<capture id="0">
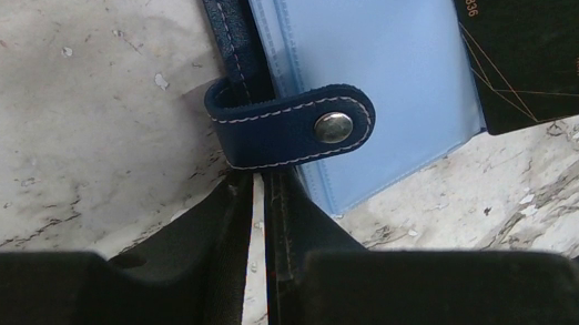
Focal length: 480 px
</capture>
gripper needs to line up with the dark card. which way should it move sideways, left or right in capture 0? right
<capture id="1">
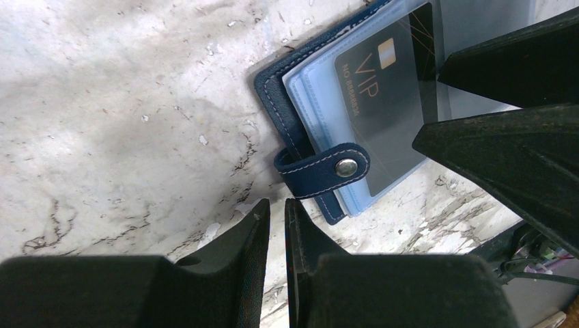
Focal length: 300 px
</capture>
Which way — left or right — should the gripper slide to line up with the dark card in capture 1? right
